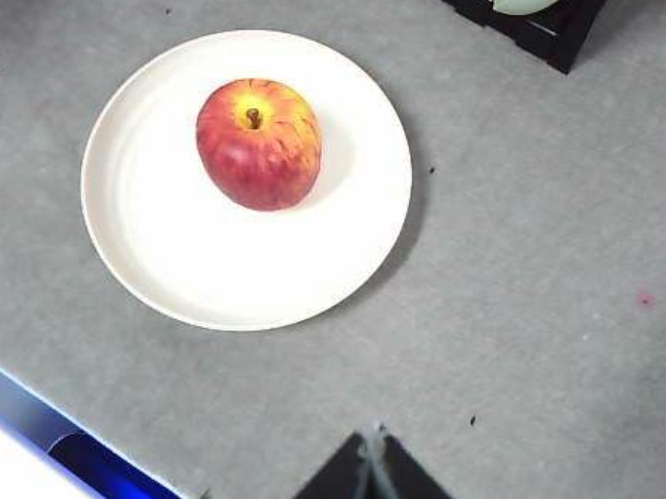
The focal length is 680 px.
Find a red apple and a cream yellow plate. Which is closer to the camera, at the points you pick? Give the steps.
Red apple: at (260, 145), depth ~ 36.9 cm
Cream yellow plate: at (187, 259), depth ~ 42.1 cm
Depths: 36.9 < 42.1
Closer to the camera: red apple
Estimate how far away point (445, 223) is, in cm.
43.8
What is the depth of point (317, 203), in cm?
43.4
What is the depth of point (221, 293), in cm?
41.6
